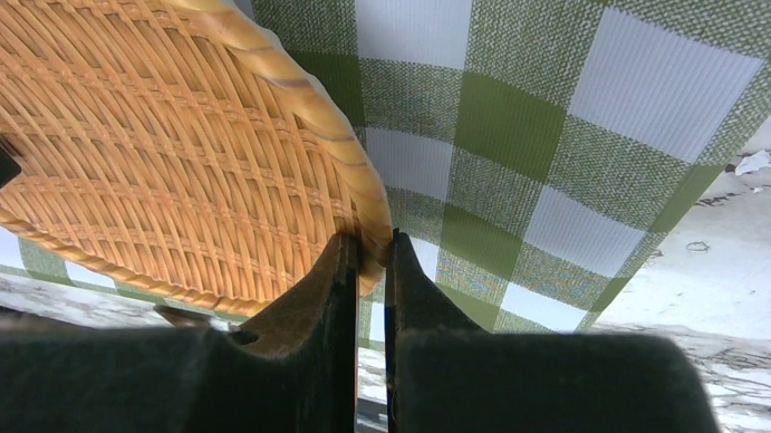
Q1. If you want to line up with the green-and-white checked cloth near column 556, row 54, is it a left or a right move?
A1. right

